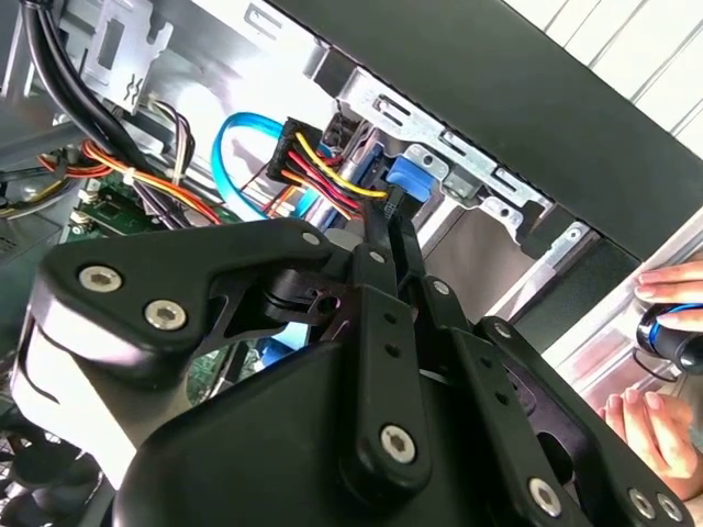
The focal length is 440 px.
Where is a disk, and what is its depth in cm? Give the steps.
Location: (408, 176)
Opposite edges: (391, 166), (430, 191)
Span in pixels = √((430 - 391)² + (191 - 166)²) = 46 px
True span ≈ 1.7 cm
Distance from the camera = focal length · true span / span in pixels = 440 · 1.7 / 46 = 16.3 cm
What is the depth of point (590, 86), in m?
0.13
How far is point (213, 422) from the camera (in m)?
0.06
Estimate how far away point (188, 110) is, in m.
0.31
